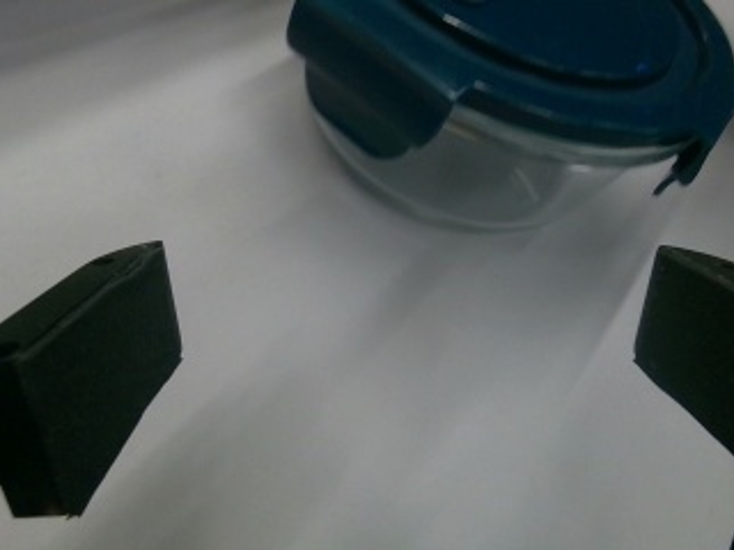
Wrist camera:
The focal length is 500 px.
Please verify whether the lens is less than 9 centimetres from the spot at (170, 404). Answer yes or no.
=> no
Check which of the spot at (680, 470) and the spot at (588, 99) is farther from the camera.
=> the spot at (680, 470)
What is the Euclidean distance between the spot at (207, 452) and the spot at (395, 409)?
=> 5 centimetres
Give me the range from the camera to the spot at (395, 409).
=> 14 centimetres
